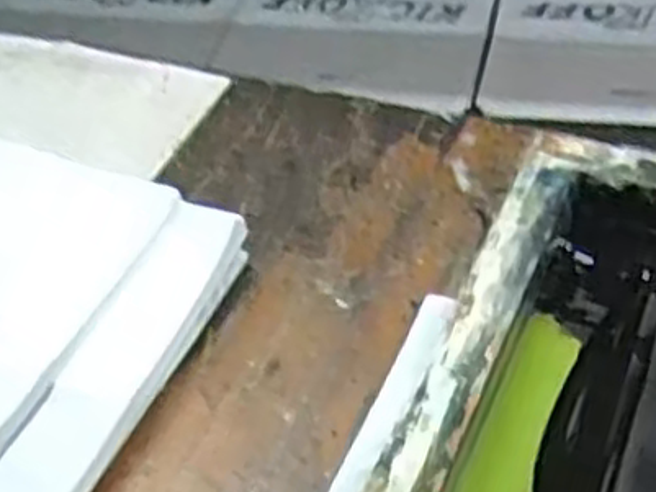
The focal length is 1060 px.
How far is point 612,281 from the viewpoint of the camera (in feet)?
2.13

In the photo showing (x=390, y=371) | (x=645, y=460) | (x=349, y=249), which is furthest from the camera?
(x=349, y=249)

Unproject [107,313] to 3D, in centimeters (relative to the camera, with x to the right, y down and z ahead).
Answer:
(-13.0, 3.9, 61.7)

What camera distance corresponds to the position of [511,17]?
1531 millimetres

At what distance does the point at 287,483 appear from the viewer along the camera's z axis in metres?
0.57

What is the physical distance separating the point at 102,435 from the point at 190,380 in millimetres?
76

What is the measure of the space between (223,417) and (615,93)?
0.95m

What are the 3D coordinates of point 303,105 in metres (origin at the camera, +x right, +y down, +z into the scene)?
(-0.020, -0.109, 0.833)

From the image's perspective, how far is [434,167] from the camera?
2.501ft

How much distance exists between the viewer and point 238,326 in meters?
0.66

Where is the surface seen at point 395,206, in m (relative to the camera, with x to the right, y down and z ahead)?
(0.045, -0.027, 0.735)

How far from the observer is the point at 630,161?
686mm

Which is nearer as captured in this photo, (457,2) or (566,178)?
(566,178)

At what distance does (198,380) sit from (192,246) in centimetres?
8.3

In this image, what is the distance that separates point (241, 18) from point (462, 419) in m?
1.23

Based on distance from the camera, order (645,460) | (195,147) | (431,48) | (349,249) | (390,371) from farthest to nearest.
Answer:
(431,48) → (195,147) → (349,249) → (390,371) → (645,460)

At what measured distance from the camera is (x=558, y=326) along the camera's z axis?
63.0 centimetres

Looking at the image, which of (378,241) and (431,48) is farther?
(431,48)

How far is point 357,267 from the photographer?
69.8cm

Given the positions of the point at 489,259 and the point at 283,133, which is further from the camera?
the point at 283,133

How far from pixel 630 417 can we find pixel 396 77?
963mm

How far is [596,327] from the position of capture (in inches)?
24.71

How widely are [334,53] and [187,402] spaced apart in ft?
3.32
